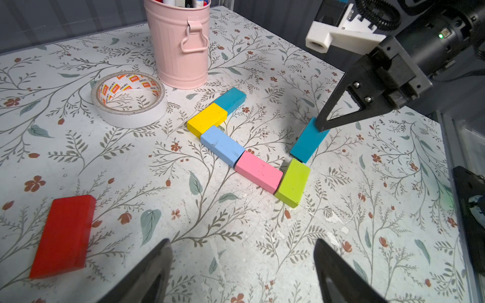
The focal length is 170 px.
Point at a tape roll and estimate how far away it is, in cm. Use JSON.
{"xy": [128, 94], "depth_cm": 27.3}
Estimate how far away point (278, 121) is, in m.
0.31
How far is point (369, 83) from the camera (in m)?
0.20
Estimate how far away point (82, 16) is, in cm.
34.8
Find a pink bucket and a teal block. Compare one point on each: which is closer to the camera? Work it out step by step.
Pink bucket: pixel (179, 25), depth ≈ 23.0 cm
Teal block: pixel (229, 101), depth ≈ 29.2 cm
Depths: 23.0 < 29.2
Closer to the camera: pink bucket
